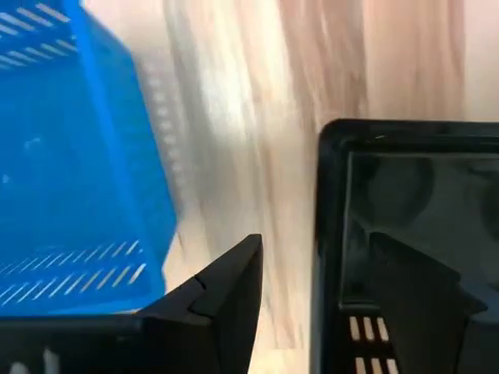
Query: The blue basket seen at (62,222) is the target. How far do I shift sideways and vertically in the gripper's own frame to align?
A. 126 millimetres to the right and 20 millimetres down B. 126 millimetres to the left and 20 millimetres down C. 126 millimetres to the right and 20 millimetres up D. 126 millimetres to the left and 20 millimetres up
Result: B. 126 millimetres to the left and 20 millimetres down
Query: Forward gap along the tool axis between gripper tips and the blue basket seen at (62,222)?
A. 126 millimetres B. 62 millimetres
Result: B. 62 millimetres
